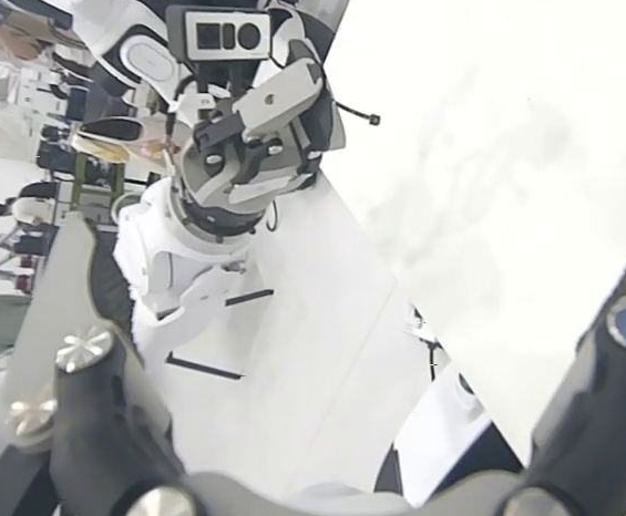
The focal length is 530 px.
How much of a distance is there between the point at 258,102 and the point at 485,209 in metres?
0.20

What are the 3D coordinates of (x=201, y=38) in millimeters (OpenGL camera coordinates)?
(-69, 144, -315)

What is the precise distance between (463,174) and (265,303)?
80.35 inches

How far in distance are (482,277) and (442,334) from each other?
0.06 metres

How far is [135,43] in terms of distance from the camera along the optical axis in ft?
5.31

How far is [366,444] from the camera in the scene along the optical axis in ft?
5.42

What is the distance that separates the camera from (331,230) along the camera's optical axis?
74.31 inches

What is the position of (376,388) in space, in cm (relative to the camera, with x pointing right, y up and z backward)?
(22.0, -39.3, -161.2)

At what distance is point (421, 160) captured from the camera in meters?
0.44

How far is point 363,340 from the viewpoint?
1680 mm

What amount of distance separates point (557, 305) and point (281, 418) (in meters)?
2.00

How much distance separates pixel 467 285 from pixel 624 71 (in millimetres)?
182

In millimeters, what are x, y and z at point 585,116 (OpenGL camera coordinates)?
(177, 91, -293)

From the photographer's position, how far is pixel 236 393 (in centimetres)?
265.0

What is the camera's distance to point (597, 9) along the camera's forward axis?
0.29 metres

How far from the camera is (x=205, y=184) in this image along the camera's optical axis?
291 millimetres

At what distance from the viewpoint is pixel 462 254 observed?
383 millimetres
